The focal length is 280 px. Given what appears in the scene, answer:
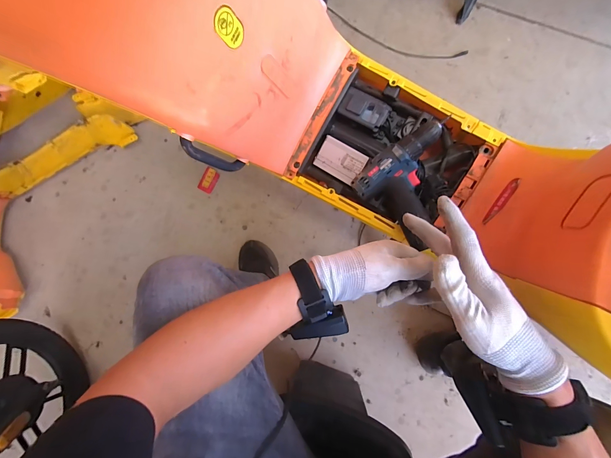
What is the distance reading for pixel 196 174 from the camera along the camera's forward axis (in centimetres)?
84.9

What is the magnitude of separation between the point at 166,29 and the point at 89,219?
809 millimetres

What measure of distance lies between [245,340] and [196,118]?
308mm

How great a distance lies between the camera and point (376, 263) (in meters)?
0.31

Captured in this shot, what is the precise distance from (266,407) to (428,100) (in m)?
0.58

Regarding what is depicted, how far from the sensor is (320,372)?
708 millimetres

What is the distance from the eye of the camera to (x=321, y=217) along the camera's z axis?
0.83 meters

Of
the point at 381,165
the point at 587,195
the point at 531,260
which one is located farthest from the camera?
the point at 381,165

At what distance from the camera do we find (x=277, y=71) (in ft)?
1.47

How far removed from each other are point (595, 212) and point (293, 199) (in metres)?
0.66

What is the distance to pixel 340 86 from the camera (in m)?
0.56

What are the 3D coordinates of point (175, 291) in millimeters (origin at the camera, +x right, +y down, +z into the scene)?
(-148, 72, 319)

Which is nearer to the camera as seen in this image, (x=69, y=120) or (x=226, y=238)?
(x=226, y=238)

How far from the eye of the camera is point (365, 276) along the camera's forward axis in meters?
0.30

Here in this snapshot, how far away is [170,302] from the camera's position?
0.32 meters

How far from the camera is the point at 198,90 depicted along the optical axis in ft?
1.20

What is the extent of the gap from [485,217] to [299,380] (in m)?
0.51

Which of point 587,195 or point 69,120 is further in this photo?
point 69,120

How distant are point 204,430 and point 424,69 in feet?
3.28

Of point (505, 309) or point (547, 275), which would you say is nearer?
point (505, 309)

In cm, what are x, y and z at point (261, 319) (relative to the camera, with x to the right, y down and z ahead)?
(-4.6, 9.4, 29.1)

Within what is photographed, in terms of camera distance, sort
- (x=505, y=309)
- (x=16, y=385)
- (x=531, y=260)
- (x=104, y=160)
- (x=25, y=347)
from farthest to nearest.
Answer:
1. (x=104, y=160)
2. (x=25, y=347)
3. (x=16, y=385)
4. (x=531, y=260)
5. (x=505, y=309)

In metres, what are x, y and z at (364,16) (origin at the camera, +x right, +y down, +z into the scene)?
(0.187, -0.671, 0.884)
